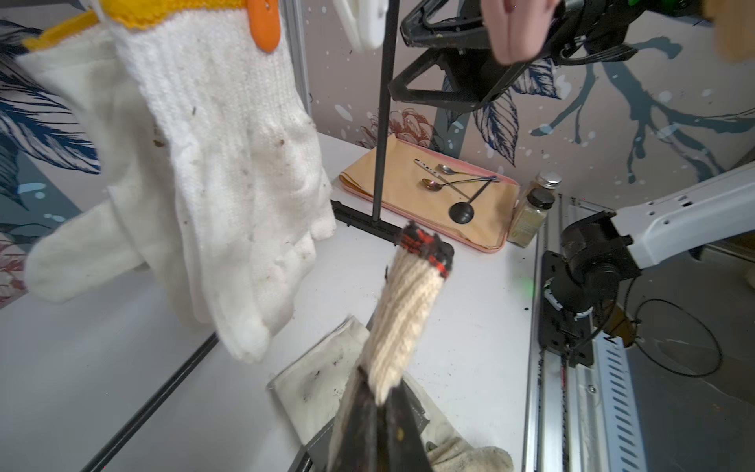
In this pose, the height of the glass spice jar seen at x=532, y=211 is 10.1 cm.
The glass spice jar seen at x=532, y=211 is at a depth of 48.2 cm.
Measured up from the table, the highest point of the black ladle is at 1.7 cm.
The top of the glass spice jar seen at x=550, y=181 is 10.9 cm above the table.
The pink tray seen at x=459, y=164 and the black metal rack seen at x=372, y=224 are 33.5 cm apart.
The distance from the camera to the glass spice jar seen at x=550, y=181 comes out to 49.6 cm.
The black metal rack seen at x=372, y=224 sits 51.8 cm from the camera.
